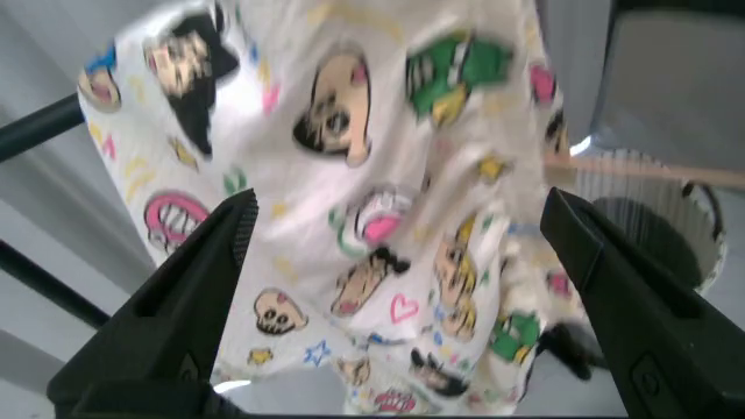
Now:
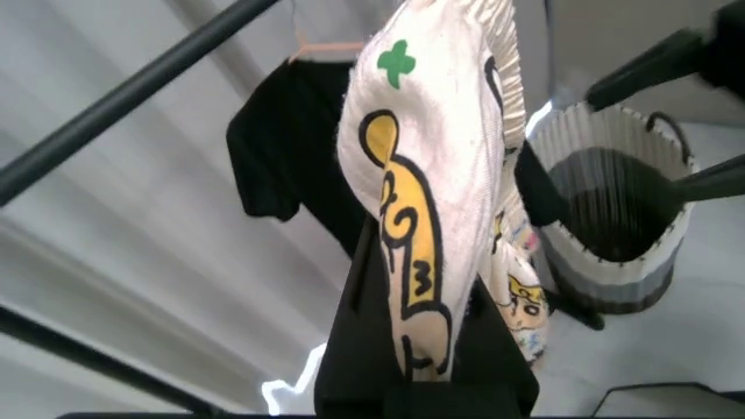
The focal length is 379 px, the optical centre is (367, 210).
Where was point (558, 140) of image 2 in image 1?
[588, 182]
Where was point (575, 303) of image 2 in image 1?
[567, 349]
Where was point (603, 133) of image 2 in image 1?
[637, 186]
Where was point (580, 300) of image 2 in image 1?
[572, 348]
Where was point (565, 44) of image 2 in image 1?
[619, 84]
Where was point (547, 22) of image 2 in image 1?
[606, 58]
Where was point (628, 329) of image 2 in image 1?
[611, 386]
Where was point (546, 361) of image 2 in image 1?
[525, 400]
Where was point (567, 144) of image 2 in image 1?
[597, 189]
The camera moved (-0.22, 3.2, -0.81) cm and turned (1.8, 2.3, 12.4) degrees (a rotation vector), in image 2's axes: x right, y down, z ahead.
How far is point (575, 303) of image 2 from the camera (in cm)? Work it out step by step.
Same point in image 1: (567, 349)
Lens distortion: small
Corrected for the turn = (567, 349) rotated by (-1.8, -2.3, -12.4) degrees = (576, 315)
Disparity in y = 315 - 303 = 12 px
Pixels from centre = 315 - 210 = 105 px
Depth = (focal length * move down - pixels from centre * move ahead) / disparity = (379 * 3.2 - 105 * (-0.81)) / 12 = (1212.8 - (-85.05)) / 12 = 1297.85 / 12 = 108.2 cm
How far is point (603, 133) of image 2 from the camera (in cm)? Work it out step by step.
Same point in image 1: (637, 186)
Lens distortion: small
Corrected for the turn = (637, 186) rotated by (-1.8, -2.3, -12.4) degrees = (604, 144)
Disparity in y = 144 - 133 = 11 px
Pixels from centre = 144 - 210 = -66 px
Depth = (focal length * move down - pixels from centre * move ahead) / disparity = (379 * 3.2 - (-66) * (-0.81)) / 11 = (1212.8 - 53.46) / 11 = 1159.34 / 11 = 105.4 cm
